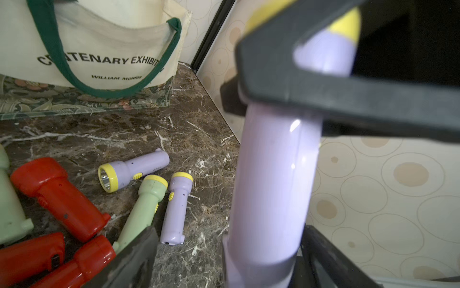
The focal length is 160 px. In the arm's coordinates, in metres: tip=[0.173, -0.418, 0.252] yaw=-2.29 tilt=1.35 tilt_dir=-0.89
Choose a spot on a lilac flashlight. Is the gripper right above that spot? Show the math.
Lilac flashlight: at (171, 237)
Going straight down, the gripper lands at: (227, 235)
Error right in the picture: about 0.037 m, ignoring height (the point only appears left of the landing spot because of the viewpoint)
Error up in the picture: about 0.063 m
Picture right, in the arm's axes = (cos(yaw), sin(yaw)) = (cos(-2.29), sin(-2.29)) = (-0.659, -0.752)
Picture up, in the arm's axes = (-sin(yaw), cos(yaw)) = (0.752, -0.659)
Move = error right * picture right + error up * picture up = 0.037 * (-0.659, -0.752) + 0.063 * (0.752, -0.659) = (0.023, -0.069) m
Target = tip + move = (0.173, -0.418) + (0.023, -0.069) = (0.196, -0.487) m
Distance to move = sqrt(0.023^2 + (-0.069)^2) = 0.073 m
Lined up (within 0.02 m)? 0.073 >= 0.02, so no
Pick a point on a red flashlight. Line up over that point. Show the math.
Red flashlight: at (39, 178)
Going straight down, the gripper lands at: (227, 235)
Error right in the picture: about -0.153 m
Error up in the picture: about 0.090 m
Picture right, in the arm's axes = (cos(yaw), sin(yaw)) = (cos(-2.29), sin(-2.29)) = (-0.659, -0.752)
Picture up, in the arm's axes = (-sin(yaw), cos(yaw)) = (0.752, -0.659)
Move = error right * picture right + error up * picture up = -0.153 * (-0.659, -0.752) + 0.090 * (0.752, -0.659) = (0.169, 0.056) m
Target = tip + move = (0.173, -0.418) + (0.169, 0.056) = (0.342, -0.362) m
Distance to move = sqrt(0.169^2 + 0.056^2) = 0.178 m
Lined up before the move (within 0.02 m)? 0.178 >= 0.02, so no
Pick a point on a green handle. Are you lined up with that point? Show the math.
Green handle: at (48, 24)
Going straight down, the gripper lands at: (227, 235)
Error right in the picture: about -0.191 m
Error up in the picture: about 0.165 m
Picture right, in the arm's axes = (cos(yaw), sin(yaw)) = (cos(-2.29), sin(-2.29)) = (-0.659, -0.752)
Picture up, in the arm's axes = (-sin(yaw), cos(yaw)) = (0.752, -0.659)
Move = error right * picture right + error up * picture up = -0.191 * (-0.659, -0.752) + 0.165 * (0.752, -0.659) = (0.250, 0.035) m
Target = tip + move = (0.173, -0.418) + (0.250, 0.035) = (0.423, -0.383) m
Distance to move = sqrt(0.250^2 + 0.035^2) = 0.252 m
Lined up (within 0.02 m)? 0.252 >= 0.02, so no
